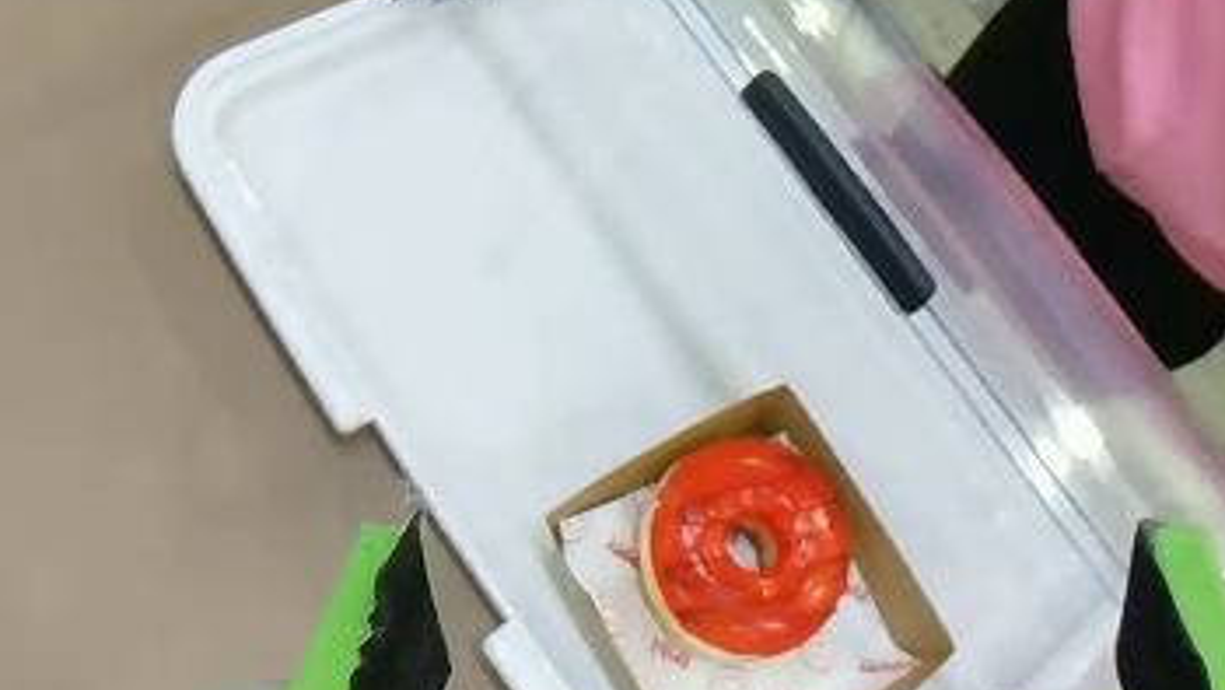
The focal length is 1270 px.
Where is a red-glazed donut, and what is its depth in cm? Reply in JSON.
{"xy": [747, 499], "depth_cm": 52.0}
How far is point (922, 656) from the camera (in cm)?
53.3
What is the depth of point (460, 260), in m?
0.56
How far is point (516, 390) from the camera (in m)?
0.54
